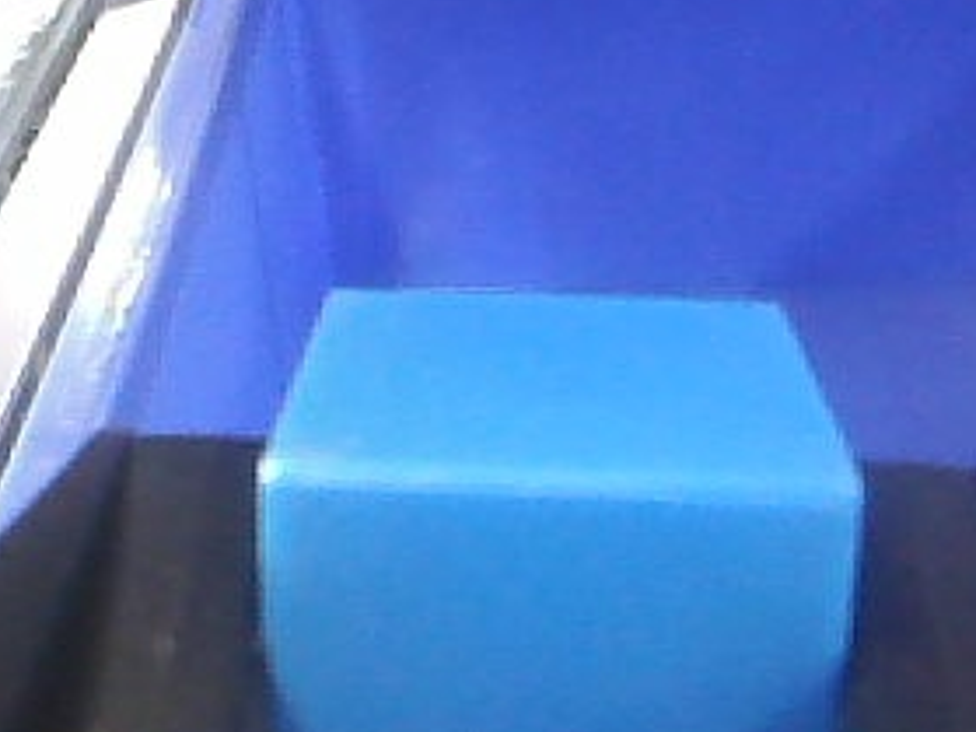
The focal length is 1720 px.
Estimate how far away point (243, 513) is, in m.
0.101
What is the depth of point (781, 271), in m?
0.691
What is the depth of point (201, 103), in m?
0.475
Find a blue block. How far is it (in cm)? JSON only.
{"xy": [564, 597], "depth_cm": 9.8}
